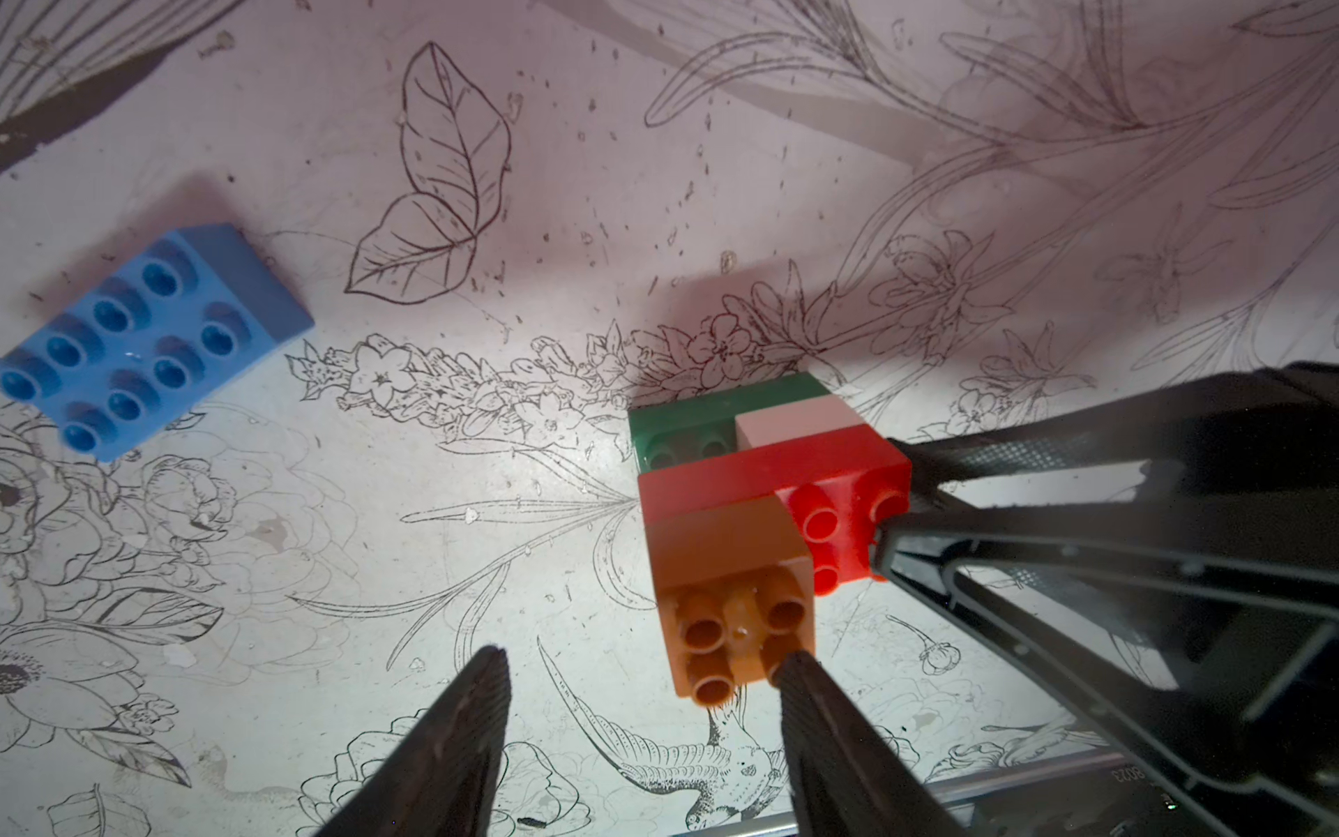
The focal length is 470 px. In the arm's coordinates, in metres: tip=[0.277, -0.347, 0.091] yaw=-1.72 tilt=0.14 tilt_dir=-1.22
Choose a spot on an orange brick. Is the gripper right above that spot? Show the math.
Orange brick: pixel (732, 565)
Where the gripper would land: (621, 469)
Error right in the picture ~ 0.018 m
Error up in the picture ~ 0.022 m (measured parallel to the ground, though from here the point appears below the landing spot)
Picture right, in the arm's axes = (cos(yaw), sin(yaw)) = (cos(-1.72), sin(-1.72)) = (-0.149, -0.989)
Picture up, in the arm's axes = (-sin(yaw), cos(yaw)) = (0.989, -0.149)
Move = error right * picture right + error up * picture up = 0.018 * (-0.149, -0.989) + 0.022 * (0.989, -0.149) = (0.019, -0.021) m
Goal = tip + move = (0.277, -0.347) + (0.019, -0.021) = (0.296, -0.368) m
Length of the move = sqrt(0.019**2 + (-0.021)**2) = 0.028 m
Lined up (within 0.02 m)? 0.028 >= 0.02, so no
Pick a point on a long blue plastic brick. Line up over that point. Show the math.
Long blue plastic brick: pixel (192, 312)
Where the gripper would land: (621, 469)
Error right in the picture ~ -0.106 m
Error up in the picture ~ 0.060 m
Picture right, in the arm's axes = (cos(yaw), sin(yaw)) = (cos(-1.72), sin(-1.72)) = (-0.149, -0.989)
Picture up, in the arm's axes = (-sin(yaw), cos(yaw)) = (0.989, -0.149)
Move = error right * picture right + error up * picture up = -0.106 * (-0.149, -0.989) + 0.060 * (0.989, -0.149) = (0.075, 0.096) m
Goal = tip + move = (0.277, -0.347) + (0.075, 0.096) = (0.352, -0.251) m
Length of the move = sqrt(0.075**2 + 0.096**2) = 0.122 m
Lined up before moving (within 0.02 m)? 0.122 >= 0.02, so no
